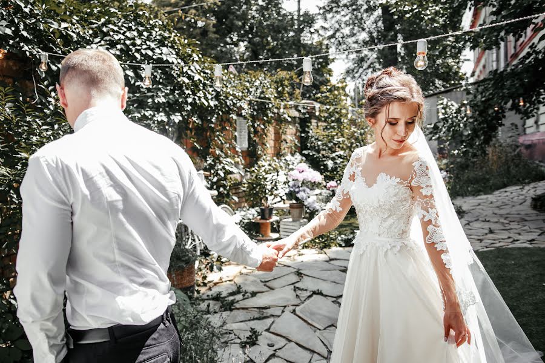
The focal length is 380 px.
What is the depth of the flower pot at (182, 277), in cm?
414.1
